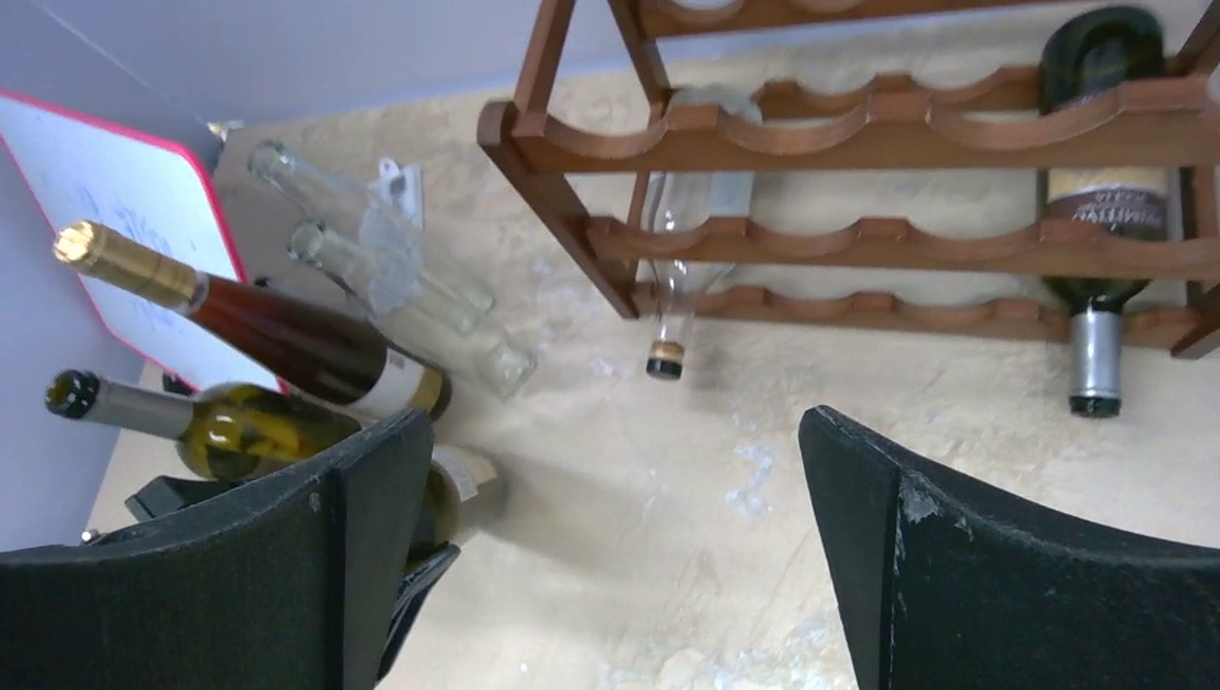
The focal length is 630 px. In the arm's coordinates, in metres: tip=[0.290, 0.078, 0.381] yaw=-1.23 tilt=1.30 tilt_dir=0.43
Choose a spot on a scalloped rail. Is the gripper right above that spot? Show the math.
Scalloped rail: at (1056, 247)
Spot straight below the gripper: (776, 548)
Error right in the image ≈ 0.183 m
Error up in the image ≈ 0.142 m
Image right, in the arm's axes = (cos(yaw), sin(yaw)) = (cos(-1.23), sin(-1.23)) = (0.334, -0.942)
Image up, in the arm's axes = (-sin(yaw), cos(yaw)) = (0.942, 0.334)
Move = error right · image right + error up · image up = 0.183 · (0.334, -0.942) + 0.142 · (0.942, 0.334) = (0.195, -0.125) m
Target = tip + move = (0.290, 0.078) + (0.195, -0.125) = (0.485, -0.047) m
Distance to move = √(0.195² + (-0.125)²) = 0.232 m
Lined up (within 0.02 m)? 0.232 ≥ 0.02, so no
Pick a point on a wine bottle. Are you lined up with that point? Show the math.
Wine bottle: at (320, 348)
Spot straight below the gripper: (776, 548)
Error right in the image ≈ -0.302 m
Error up in the image ≈ 0.139 m
Image right, in the arm's axes = (cos(yaw), sin(yaw)) = (cos(-1.23), sin(-1.23)) = (0.334, -0.942)
Image up, in the arm's axes = (-sin(yaw), cos(yaw)) = (0.942, 0.334)
Move = error right · image right + error up · image up = -0.302 · (0.334, -0.942) + 0.139 · (0.942, 0.334) = (0.030, 0.331) m
Target = tip + move = (0.290, 0.078) + (0.030, 0.331) = (0.320, 0.409) m
Distance to move = √(0.030² + 0.331²) = 0.332 m
Lined up (within 0.02 m)? 0.332 ≥ 0.02, so no
